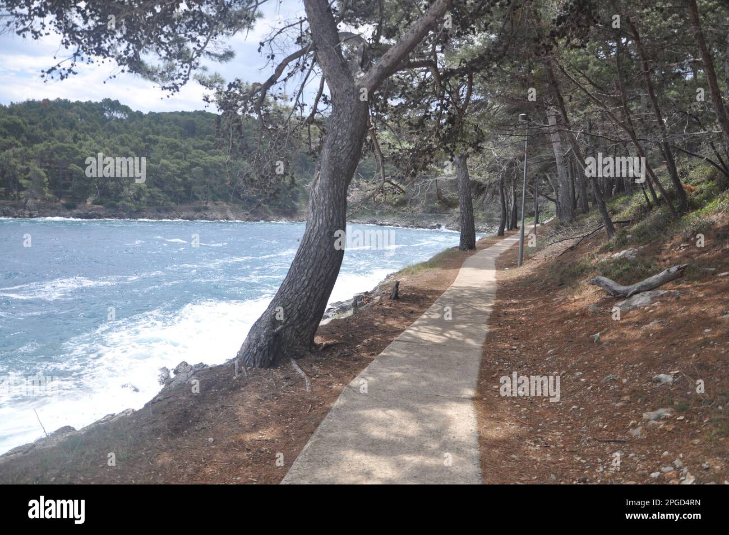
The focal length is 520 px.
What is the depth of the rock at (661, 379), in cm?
549.2
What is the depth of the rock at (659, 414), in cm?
495.7
